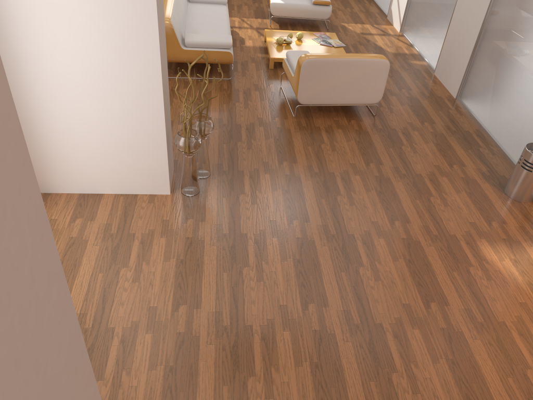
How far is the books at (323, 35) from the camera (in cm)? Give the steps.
Edges: (314, 32), (329, 39)
Physical size ~ 22.2 cm
Size in pixels = sqrt((329 - 314)**2 + (39 - 32)**2) = 17 px
Focal length ~ 460 px
Distance = focal length * physical size / size in pixels = 460 * 22.2 / 17 = 600.7 cm
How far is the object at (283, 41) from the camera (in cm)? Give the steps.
Edges: (274, 41), (292, 40)
Physical size ~ 22.8 cm
Size in pixels = sqrt((292 - 274)**2 + (41 - 40)**2) = 18 px
Distance = focal length * physical size / size in pixels = 460 * 22.8 / 18 = 582.7 cm
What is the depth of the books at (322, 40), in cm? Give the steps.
Edges: (312, 39), (330, 43)
Physical size ~ 24.8 cm
Size in pixels = sqrt((330 - 312)**2 + (43 - 39)**2) = 18 px
Distance = focal length * physical size / size in pixels = 460 * 24.8 / 18 = 633.8 cm
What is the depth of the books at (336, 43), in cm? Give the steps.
Edges: (327, 39), (345, 46)
Physical size ~ 25.4 cm
Size in pixels = sqrt((345 - 327)**2 + (46 - 39)**2) = 19 px
Distance = focal length * physical size / size in pixels = 460 * 25.4 / 19 = 614.9 cm
